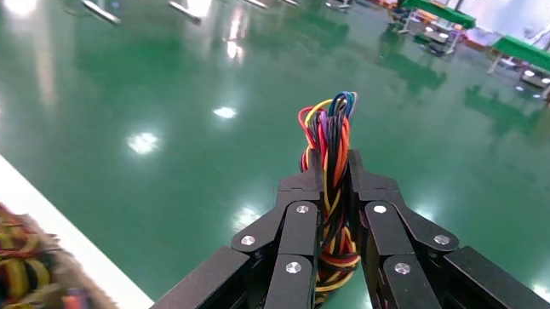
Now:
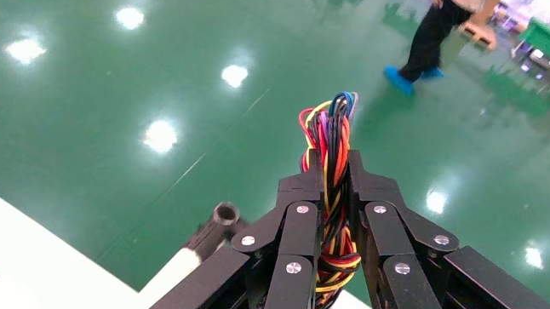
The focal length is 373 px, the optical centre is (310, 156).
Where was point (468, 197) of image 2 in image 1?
out of view
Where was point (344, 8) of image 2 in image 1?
[423, 93]
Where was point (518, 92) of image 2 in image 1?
out of view
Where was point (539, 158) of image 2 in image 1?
out of view
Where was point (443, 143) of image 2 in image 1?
[546, 230]
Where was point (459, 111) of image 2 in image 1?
out of view
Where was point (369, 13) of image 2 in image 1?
[451, 96]
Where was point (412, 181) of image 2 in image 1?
[516, 274]
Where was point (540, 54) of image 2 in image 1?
out of view
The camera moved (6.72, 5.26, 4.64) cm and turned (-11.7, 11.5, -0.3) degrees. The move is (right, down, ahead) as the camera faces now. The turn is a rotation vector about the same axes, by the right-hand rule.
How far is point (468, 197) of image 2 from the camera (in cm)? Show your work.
Match in image 1: out of view, so can't triangulate
Depth by eye ≈ 218.7 cm
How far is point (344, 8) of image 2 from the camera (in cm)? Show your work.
Match in image 1: (423, 93)
Lens distortion: small
With the camera's turn undone = (423, 93) rotated by (11.7, -11.5, 0.3) degrees = (349, 15)
Parallax in y = 15 - 8 = 7 px, too small to triangulate
Depth by eye ≈ 326.6 cm
